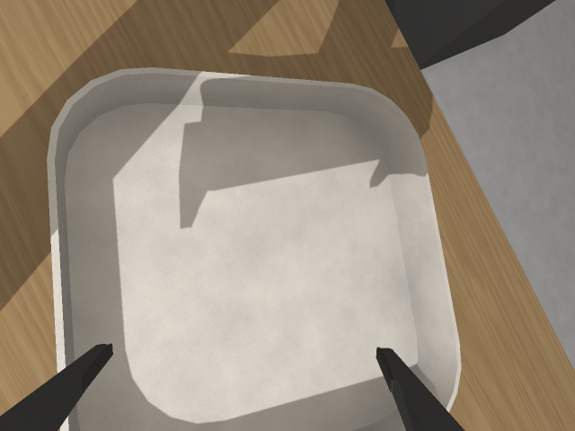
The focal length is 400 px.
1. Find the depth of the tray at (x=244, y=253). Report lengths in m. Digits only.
0.256
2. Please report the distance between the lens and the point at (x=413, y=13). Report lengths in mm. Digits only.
1196
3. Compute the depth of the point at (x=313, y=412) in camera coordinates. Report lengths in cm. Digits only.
25.5
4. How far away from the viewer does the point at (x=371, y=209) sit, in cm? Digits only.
30.1
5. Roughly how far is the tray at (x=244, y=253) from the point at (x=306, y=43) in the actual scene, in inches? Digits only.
6.8
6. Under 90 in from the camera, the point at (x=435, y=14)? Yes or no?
Yes
